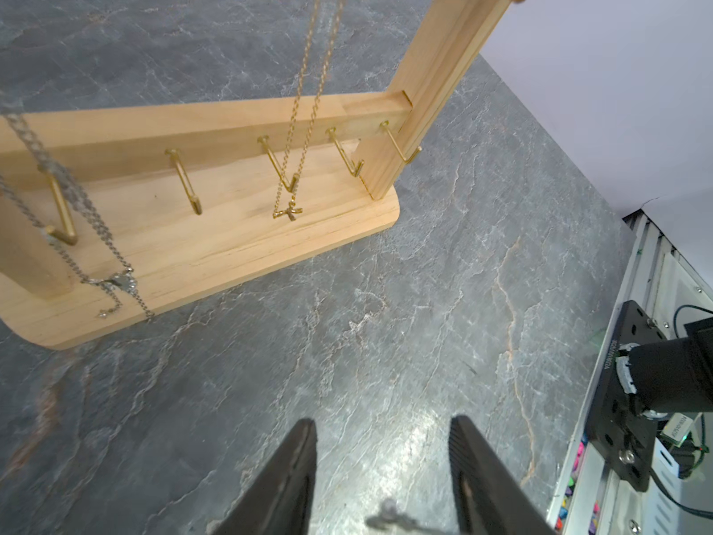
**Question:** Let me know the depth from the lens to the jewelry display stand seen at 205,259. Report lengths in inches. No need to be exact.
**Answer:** 8 in.

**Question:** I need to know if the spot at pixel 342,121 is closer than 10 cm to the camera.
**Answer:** No.

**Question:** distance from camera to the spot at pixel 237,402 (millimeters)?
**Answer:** 183 mm.

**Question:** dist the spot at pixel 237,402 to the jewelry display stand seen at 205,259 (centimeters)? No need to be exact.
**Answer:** 8 cm.

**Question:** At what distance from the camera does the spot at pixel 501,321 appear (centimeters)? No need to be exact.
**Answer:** 28 cm.

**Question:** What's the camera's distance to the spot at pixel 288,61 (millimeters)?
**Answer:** 307 mm.

